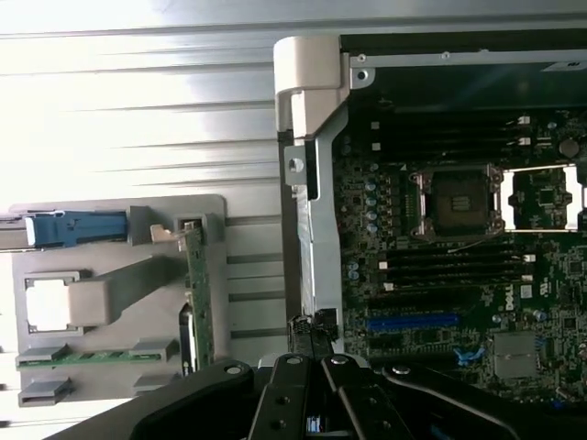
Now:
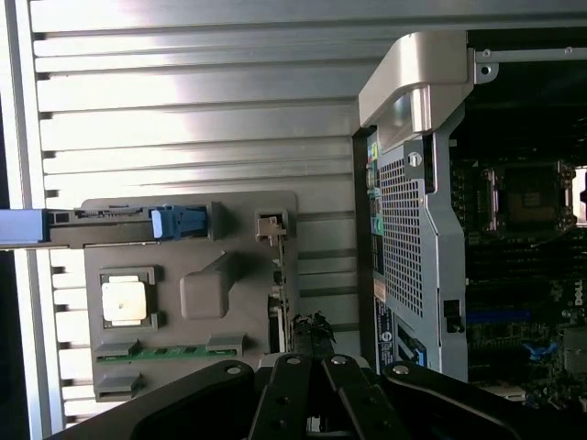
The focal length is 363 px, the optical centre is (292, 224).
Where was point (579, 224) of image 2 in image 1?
[507, 228]
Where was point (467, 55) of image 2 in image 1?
[341, 60]
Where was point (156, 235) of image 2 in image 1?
[30, 242]
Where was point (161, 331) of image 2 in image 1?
[88, 335]
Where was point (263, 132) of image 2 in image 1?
[191, 136]
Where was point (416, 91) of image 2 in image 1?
[295, 96]
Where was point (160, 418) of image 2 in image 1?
on the gripper
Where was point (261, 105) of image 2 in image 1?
[189, 109]
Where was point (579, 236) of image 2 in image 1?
[509, 241]
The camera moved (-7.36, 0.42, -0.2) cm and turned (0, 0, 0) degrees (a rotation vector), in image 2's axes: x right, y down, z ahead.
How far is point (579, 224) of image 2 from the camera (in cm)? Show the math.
In image 1: (507, 228)
Lens distortion: small
Without the rotation = (507, 228) rotated by (0, 0, 0) degrees = (507, 228)
Shift in x = 507 − 579 = -72 px
Pixels from centre = 507 − 292 = 215 px
Depth = (focal length × move right − pixels from centre × move ahead) / shift = (363 × (-7.36) − 215 × (-0.2)) / (-72) = (-2671.68 − (-43)) / (-72) = -2628.68 / (-72) = 36.5 cm
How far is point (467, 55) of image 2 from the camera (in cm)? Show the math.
In image 1: (341, 60)
Lens distortion: small
Without the rotation = (341, 60) rotated by (0, 0, 0) degrees = (341, 60)
Shift in x = 341 − 467 = -126 px
Pixels from centre = 341 − 292 = 49 px
Depth = (focal length × move right − pixels from centre × move ahead) / shift = (363 × (-7.36) − 49 × (-0.2)) / (-126) = (-2671.68 − (-9.8)) / (-126) = -2661.88 / (-126) = 21.1 cm
